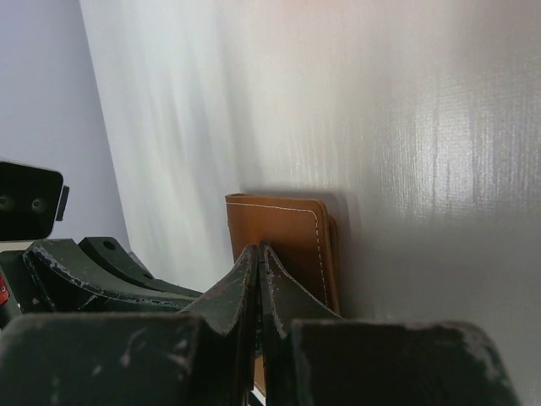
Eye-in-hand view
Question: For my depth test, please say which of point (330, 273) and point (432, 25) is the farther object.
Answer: point (330, 273)

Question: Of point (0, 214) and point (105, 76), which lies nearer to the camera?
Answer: point (0, 214)

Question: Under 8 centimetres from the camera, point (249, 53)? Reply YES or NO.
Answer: NO

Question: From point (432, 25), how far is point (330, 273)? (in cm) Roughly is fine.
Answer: 8

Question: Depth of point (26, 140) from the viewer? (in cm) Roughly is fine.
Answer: 56

